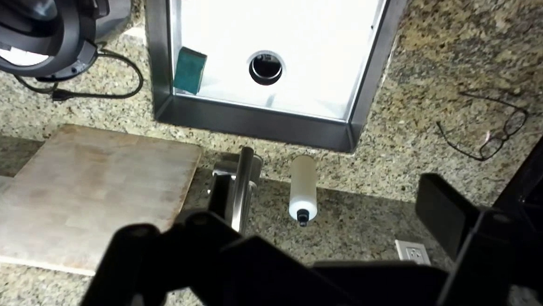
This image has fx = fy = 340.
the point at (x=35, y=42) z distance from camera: 492mm
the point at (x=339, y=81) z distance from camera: 958mm
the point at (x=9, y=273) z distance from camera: 622mm
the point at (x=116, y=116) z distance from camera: 881mm
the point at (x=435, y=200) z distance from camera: 147mm
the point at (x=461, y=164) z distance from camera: 891mm
